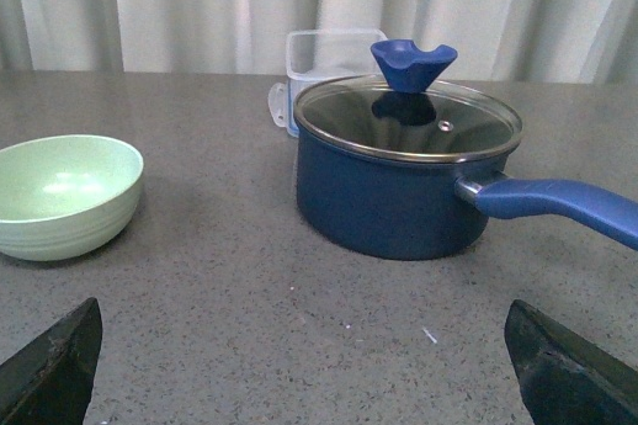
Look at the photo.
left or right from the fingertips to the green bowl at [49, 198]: Left.
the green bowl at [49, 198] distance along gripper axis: 0.288 m.
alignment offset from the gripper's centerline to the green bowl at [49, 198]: Left 0.185 m, then down 0.139 m.
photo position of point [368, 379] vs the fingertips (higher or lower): Lower.
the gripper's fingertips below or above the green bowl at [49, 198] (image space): Below.
